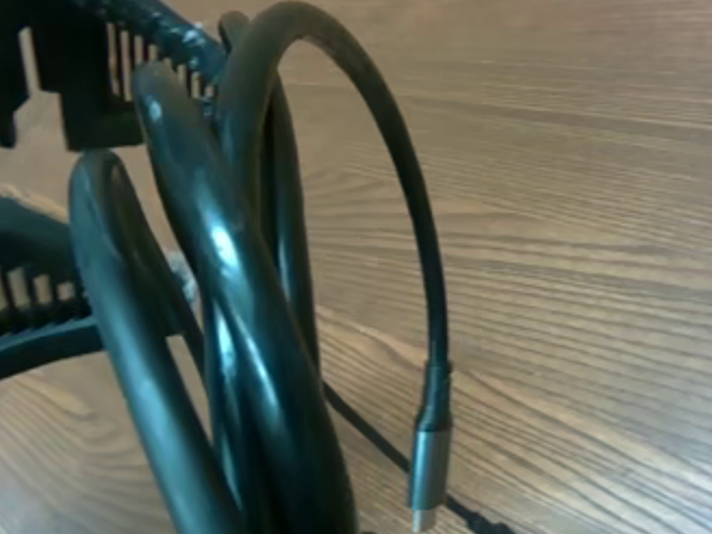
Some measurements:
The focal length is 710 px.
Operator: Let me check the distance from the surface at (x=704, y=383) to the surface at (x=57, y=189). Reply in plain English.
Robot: That's roughly 72.2 cm.
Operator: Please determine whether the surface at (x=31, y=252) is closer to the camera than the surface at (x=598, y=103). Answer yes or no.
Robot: yes
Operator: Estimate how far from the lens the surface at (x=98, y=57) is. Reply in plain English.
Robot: Looks like 22.2 cm.
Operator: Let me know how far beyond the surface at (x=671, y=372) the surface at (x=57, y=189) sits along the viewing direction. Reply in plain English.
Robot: Close to 43.2 cm.
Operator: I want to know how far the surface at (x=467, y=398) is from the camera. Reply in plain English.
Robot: 45.1 cm from the camera.
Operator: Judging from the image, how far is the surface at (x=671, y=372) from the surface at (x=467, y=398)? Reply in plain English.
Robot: 12.1 cm
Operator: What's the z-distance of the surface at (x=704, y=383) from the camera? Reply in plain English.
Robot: Around 39.1 cm.
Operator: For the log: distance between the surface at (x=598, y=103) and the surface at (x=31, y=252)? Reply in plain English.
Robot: Estimated: 48.0 cm.
